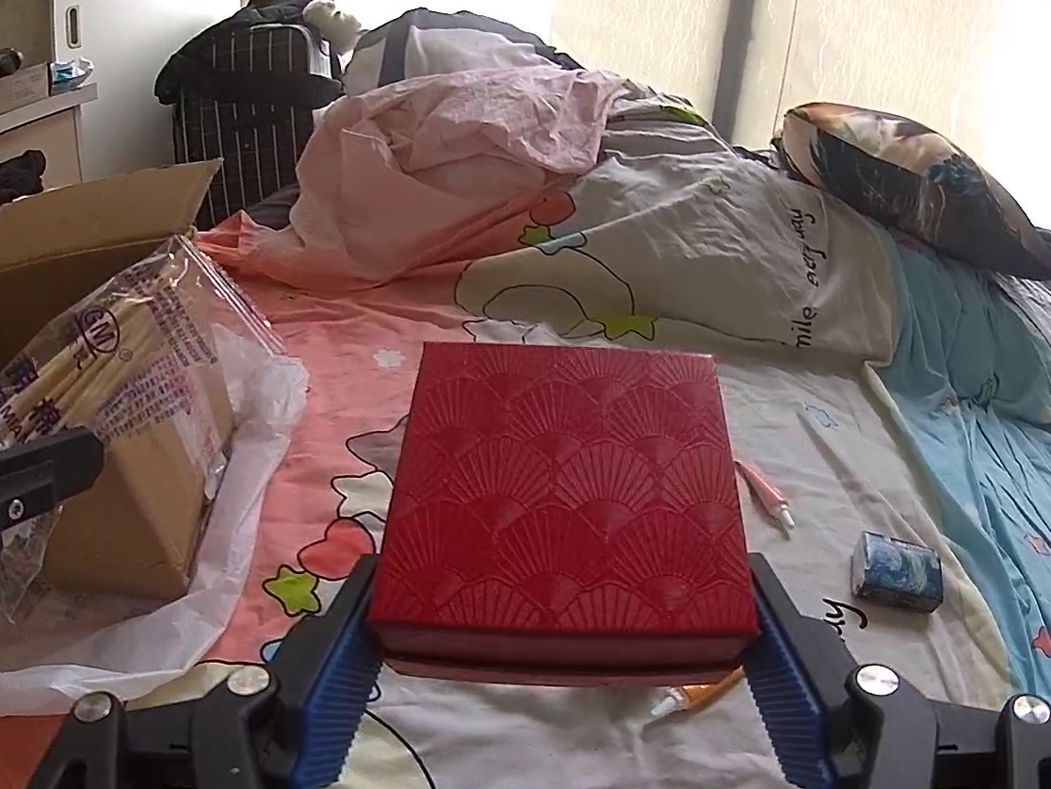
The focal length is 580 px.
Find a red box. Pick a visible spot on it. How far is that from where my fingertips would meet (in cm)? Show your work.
Where the fingertips would meet: pixel (565, 577), depth: about 12.9 cm
Red box: pixel (561, 519), depth: about 10.2 cm
Ahead = object depth - fingertip depth = 10.2 - 12.9 = -2.7 cm
Right of the fingertips: about -0.1 cm
Down from the fingertips: about -1.8 cm
Total distance = sqrt(ahead^2 + right^2 + down^2) = sqrt((-2.7)^2 + (-0.1)^2 + (-1.8)^2) = 3.2 cm
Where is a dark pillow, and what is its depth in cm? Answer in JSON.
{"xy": [886, 166], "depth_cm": 55.0}
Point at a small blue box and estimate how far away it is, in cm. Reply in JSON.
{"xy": [891, 570], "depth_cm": 32.1}
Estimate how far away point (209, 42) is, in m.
0.711
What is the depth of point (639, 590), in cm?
9.4
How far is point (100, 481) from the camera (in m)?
0.211
